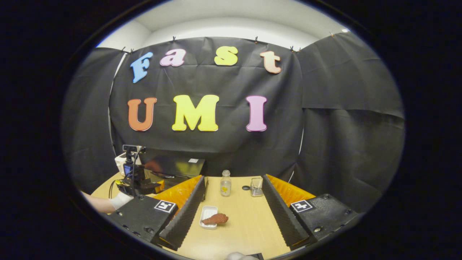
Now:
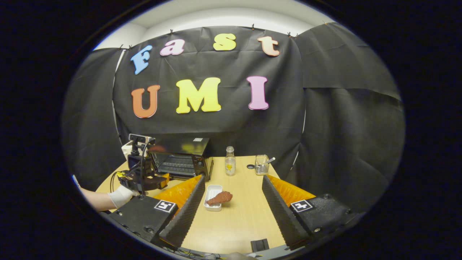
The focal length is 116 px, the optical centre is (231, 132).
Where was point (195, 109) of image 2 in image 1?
[192, 127]
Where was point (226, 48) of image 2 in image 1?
[227, 63]
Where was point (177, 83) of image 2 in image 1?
[175, 98]
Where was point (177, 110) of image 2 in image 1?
[173, 127]
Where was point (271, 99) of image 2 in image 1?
[270, 119]
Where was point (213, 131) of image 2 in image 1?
[209, 151]
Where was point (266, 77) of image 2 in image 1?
[266, 96]
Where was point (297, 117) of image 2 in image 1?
[294, 137]
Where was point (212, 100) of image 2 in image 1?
[209, 119]
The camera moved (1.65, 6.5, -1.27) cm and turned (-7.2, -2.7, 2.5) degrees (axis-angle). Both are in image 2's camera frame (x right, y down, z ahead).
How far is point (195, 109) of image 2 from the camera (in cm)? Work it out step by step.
Match in image 1: (192, 127)
Lens distortion: too large to triangulate
Depth by eye ≈ 84.8 cm
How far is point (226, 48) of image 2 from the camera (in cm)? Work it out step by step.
Match in image 1: (227, 63)
Lens distortion: too large to triangulate
Depth by eye ≈ 71.4 cm
